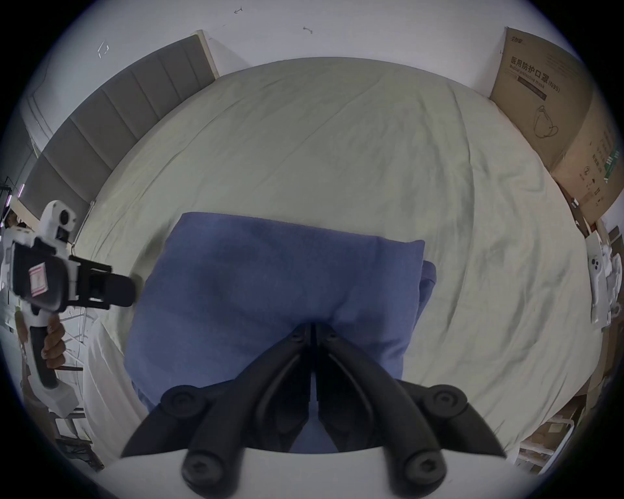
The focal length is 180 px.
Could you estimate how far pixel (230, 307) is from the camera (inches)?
The distance between the lens and pixel (230, 307) is 4.6 in.
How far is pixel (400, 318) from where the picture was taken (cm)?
The estimated depth of pixel (400, 318) from the camera is 10.4 cm.
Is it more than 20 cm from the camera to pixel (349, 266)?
Nope
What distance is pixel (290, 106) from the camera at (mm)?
Pixel (290, 106) appears at a camera distance of 275 mm.
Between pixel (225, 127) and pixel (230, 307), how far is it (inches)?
A string stretched from pixel (230, 307) to pixel (225, 127) would measure 12.8 in.
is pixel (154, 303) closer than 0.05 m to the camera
Nope
